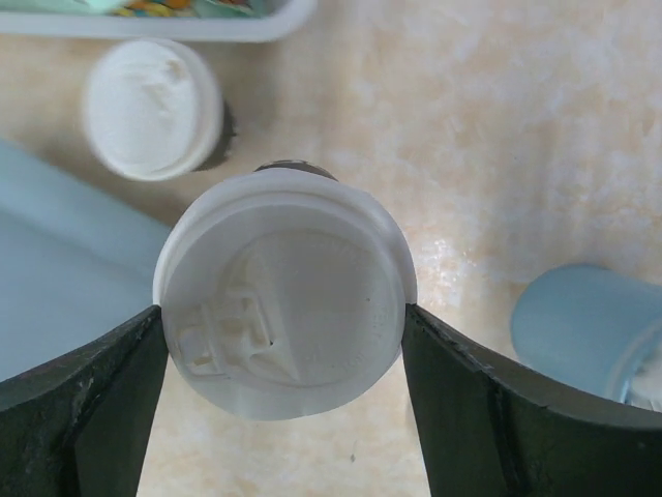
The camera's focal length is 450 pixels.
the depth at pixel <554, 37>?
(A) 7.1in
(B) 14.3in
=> B
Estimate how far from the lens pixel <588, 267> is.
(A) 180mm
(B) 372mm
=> B
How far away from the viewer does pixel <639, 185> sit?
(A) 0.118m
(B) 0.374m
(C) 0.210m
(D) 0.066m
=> B
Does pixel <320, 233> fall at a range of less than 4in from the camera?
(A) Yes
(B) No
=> B
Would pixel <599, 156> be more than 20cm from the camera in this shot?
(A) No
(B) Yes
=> B
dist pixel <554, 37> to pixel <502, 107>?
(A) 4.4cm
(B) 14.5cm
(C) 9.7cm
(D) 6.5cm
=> D
